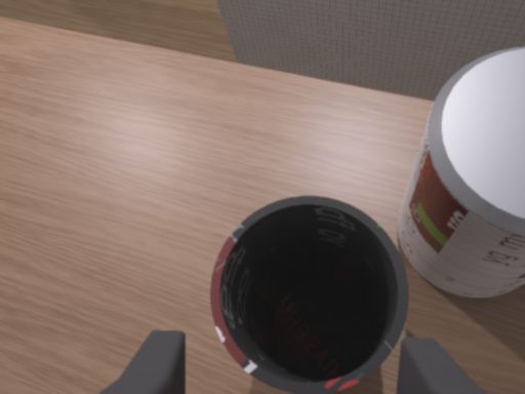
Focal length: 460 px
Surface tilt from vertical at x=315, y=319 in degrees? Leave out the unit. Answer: 90
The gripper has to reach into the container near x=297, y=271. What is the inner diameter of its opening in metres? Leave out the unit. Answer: 0.057
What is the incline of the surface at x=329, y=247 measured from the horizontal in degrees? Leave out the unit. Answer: 89
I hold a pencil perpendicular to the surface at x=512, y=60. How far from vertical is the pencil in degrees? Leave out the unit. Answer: 0
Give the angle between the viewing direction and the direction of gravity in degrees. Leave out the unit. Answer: 24
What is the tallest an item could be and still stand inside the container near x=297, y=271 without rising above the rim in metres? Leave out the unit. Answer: 0.105
